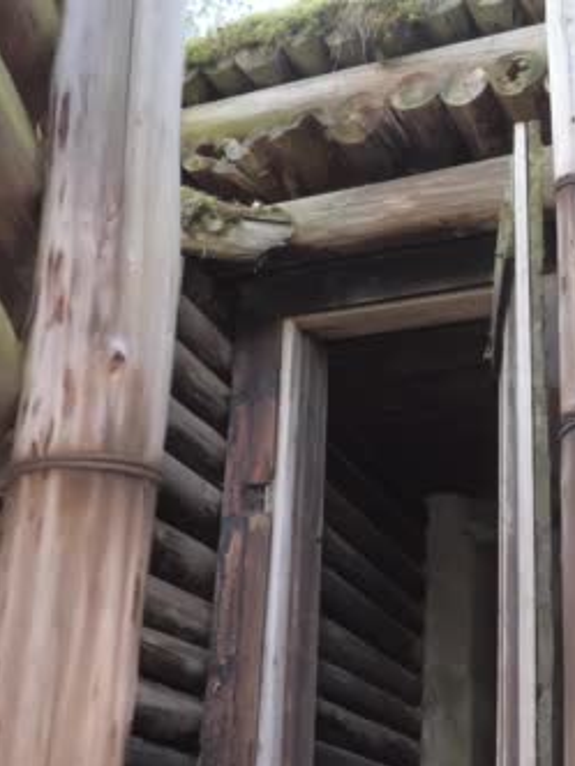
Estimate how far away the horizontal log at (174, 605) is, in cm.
420.7
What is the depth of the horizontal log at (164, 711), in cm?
405.5
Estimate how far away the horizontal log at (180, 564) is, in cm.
429.3
